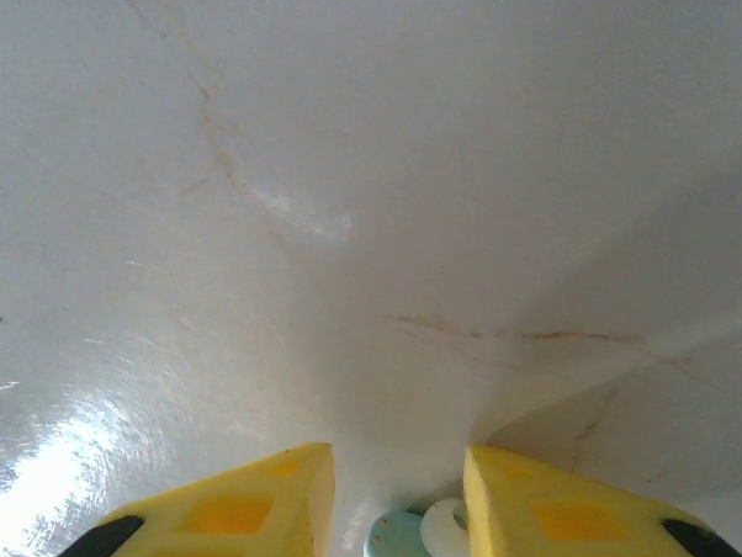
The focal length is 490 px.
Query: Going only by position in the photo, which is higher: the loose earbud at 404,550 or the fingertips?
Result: The fingertips
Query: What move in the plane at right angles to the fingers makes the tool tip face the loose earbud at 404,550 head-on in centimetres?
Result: Right by 0 cm, down by 2 cm
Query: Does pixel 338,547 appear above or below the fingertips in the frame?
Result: Below
